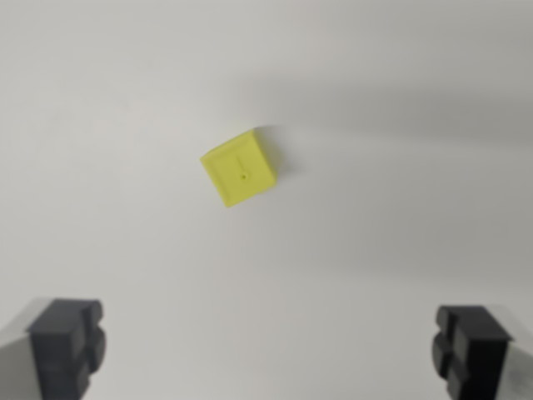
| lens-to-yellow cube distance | 393 millimeters |
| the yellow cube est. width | 55 millimeters |
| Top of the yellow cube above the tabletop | 51 millimeters |
